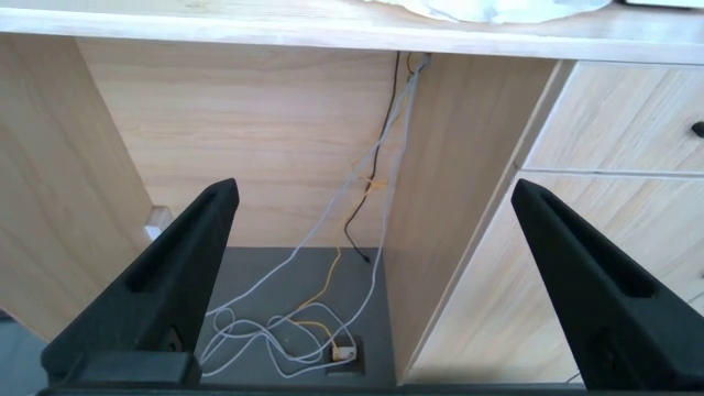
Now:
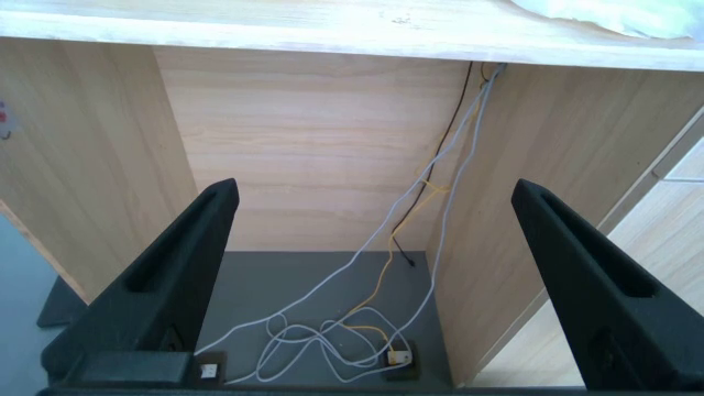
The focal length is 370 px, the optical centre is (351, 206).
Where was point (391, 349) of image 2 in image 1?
[334, 344]
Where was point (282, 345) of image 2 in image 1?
[226, 340]
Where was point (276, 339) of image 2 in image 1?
[222, 334]
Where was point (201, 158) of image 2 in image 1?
[143, 154]
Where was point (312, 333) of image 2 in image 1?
[258, 328]
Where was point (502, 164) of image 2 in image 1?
[426, 158]
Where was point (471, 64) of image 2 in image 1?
[398, 56]
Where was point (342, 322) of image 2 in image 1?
[290, 318]
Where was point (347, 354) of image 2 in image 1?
[290, 350]
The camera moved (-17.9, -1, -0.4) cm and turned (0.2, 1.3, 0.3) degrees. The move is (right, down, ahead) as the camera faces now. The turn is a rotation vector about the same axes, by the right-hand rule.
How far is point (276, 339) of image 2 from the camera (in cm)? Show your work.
In image 1: (222, 334)
Lens distortion: small
Without the rotation = (222, 334) rotated by (-0.2, -1.3, -0.3) degrees = (213, 337)
Shift in x = 213 - 276 = -63 px
Pixels from centre = 213 - 351 = -138 px
Depth = (focal length * move right - pixels from centre * move ahead) / shift = (370 * (-17.9) - (-138) * (-0.4)) / (-63) = (-6623 - 55.2) / (-63) = -6678.2 / (-63) = 106.0 cm
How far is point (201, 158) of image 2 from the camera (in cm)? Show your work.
In image 1: (143, 154)
Lens distortion: small
Without the rotation = (143, 154) rotated by (-0.2, -1.3, -0.3) degrees = (132, 156)
Shift in x = 132 - 201 = -69 px
Pixels from centre = 132 - 351 = -219 px
Depth = (focal length * move right - pixels from centre * move ahead) / shift = (370 * (-17.9) - (-219) * (-0.4)) / (-69) = (-6623 - 87.6) / (-69) = -6710.6 / (-69) = 97.3 cm
